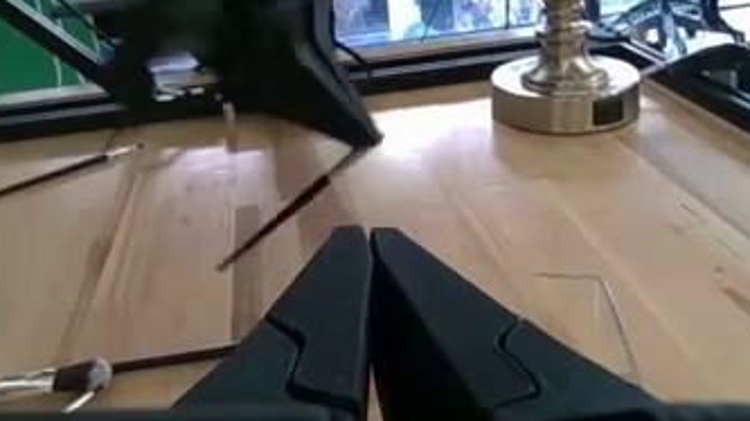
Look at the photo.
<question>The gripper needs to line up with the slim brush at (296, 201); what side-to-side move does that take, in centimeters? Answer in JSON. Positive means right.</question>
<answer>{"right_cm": -2.1}</answer>
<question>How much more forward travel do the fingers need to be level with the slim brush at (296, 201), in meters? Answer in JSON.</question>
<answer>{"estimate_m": 0.402}</answer>
